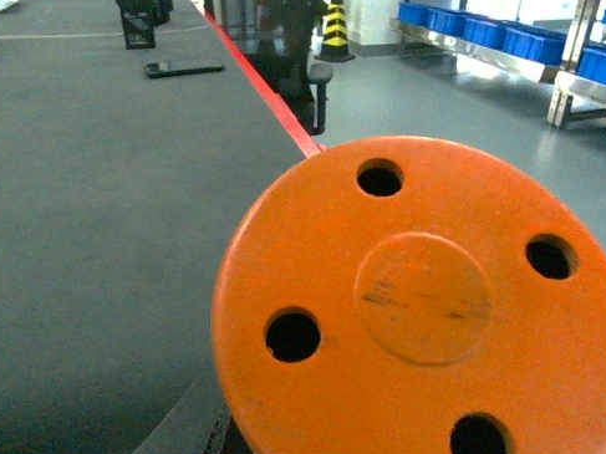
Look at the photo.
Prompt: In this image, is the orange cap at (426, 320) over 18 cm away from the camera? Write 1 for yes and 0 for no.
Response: 0

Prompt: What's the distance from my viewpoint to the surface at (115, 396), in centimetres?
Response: 37.6

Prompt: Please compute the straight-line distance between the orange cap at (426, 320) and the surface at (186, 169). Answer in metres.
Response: 0.638

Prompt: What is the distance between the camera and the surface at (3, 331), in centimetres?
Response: 41.0

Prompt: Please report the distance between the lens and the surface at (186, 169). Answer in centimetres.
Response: 68.2

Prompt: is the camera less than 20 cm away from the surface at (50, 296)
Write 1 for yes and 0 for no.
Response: 0

